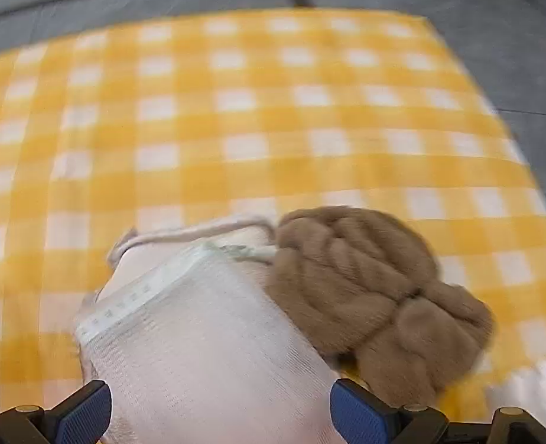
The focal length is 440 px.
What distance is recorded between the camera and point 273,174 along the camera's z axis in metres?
0.294

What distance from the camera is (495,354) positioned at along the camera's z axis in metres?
0.246

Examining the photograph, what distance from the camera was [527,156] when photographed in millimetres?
921

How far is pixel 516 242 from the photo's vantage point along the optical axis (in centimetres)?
29.1

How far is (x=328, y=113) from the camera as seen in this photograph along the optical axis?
0.330 m

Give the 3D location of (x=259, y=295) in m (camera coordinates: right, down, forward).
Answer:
(-0.006, 0.032, 0.189)

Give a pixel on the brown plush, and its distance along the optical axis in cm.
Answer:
(377, 295), 19.6 cm

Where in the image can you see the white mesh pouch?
(212,355)

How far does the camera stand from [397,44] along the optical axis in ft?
1.299

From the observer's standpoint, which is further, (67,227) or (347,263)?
(67,227)

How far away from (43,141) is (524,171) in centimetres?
38.5

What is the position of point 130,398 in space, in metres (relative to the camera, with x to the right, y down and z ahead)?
(-0.060, 0.074, 0.170)

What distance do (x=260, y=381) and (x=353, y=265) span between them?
6.9 cm

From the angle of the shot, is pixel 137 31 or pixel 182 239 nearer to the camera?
pixel 182 239

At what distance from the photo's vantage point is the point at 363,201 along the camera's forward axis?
0.953 ft

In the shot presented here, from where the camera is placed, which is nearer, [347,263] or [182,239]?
[347,263]

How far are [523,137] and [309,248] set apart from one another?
38.71 inches

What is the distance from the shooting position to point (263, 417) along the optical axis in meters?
0.165

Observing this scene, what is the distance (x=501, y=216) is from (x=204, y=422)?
25.7 cm
